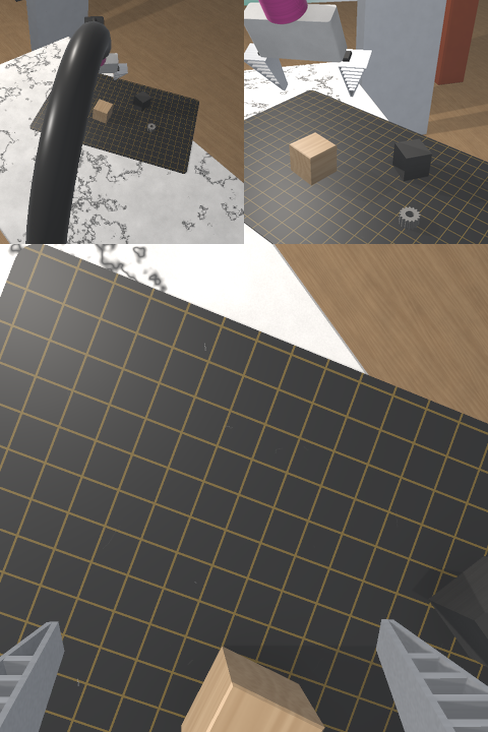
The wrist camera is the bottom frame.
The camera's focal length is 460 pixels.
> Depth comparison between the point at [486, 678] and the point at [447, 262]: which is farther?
I'd go with the point at [447, 262].
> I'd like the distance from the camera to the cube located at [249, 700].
Its depth is about 0.191 m.
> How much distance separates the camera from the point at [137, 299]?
0.228 m or so.
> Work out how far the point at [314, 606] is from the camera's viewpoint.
0.241 m, roughly.
